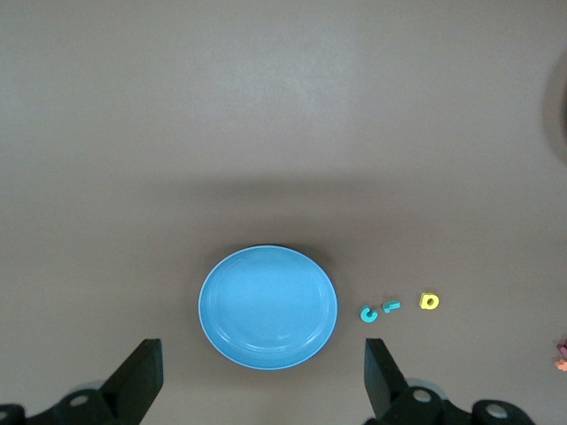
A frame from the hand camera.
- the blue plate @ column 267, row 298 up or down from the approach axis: down
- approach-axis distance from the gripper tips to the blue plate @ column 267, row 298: 33.6 cm
